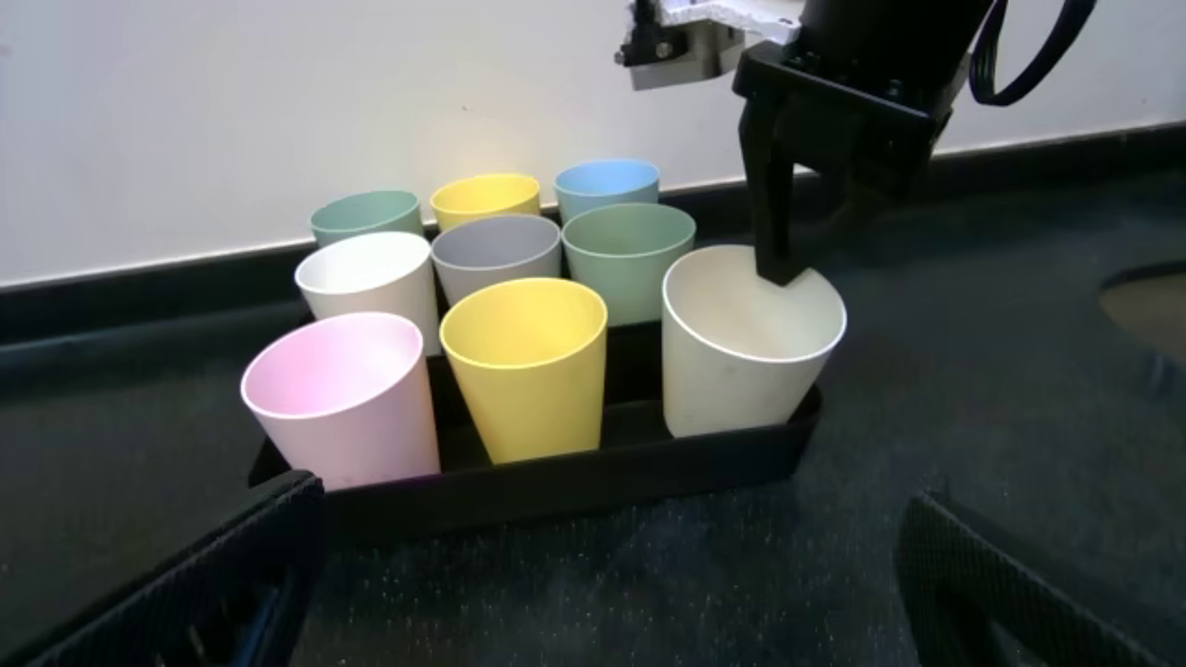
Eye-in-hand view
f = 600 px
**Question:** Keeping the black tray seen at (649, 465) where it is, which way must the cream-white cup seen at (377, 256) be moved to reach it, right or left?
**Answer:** Right

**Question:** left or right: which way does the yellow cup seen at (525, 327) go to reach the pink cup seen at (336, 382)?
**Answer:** Left

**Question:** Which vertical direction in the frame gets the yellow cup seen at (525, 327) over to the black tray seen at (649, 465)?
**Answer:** Down

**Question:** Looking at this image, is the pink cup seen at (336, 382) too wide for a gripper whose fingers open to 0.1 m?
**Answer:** No

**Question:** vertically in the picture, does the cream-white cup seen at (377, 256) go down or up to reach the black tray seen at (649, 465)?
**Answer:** Down

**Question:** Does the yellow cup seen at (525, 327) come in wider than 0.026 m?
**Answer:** Yes

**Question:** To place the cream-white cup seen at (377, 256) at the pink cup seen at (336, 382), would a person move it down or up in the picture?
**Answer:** Down

